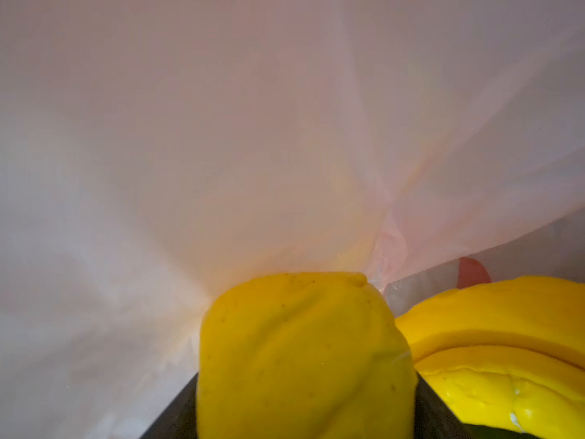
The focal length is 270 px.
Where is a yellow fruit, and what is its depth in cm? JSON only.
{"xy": [515, 390], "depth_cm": 10.7}
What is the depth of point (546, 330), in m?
0.11
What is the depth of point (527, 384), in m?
0.10
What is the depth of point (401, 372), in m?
0.07
